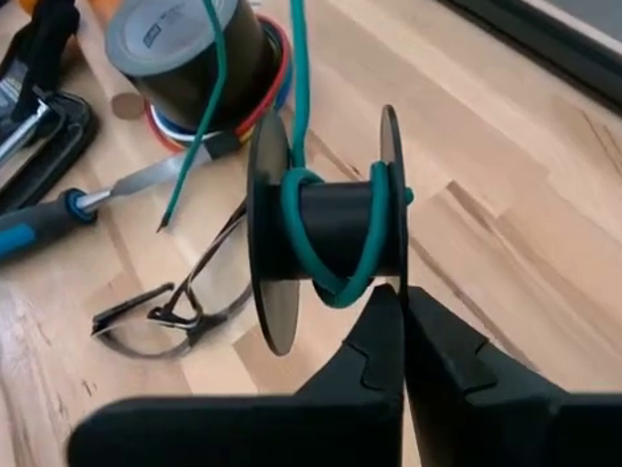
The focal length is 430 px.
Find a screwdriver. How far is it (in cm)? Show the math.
Pixel: (21, 231)
Edge pixels: (61, 195), (74, 228)
Apparent size = √((74 − 61)² + (228 − 195)²) = 35 px
Real size ≈ 2.7 cm
Distance from the camera = focal length × real size / apparent size = 430 × 2.7 / 35 = 33.2 cm
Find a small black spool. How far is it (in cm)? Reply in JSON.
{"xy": [334, 200], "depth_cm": 11.3}
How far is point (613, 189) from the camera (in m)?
0.243
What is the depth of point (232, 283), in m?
0.292
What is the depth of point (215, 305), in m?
0.289
